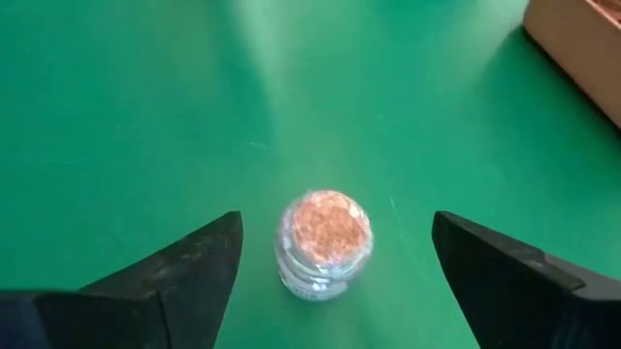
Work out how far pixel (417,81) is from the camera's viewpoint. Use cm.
24.3
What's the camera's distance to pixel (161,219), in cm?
18.1
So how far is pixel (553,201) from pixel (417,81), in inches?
4.8
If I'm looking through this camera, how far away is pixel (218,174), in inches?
7.7
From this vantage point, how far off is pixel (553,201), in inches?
7.8
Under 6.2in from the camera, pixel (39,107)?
no
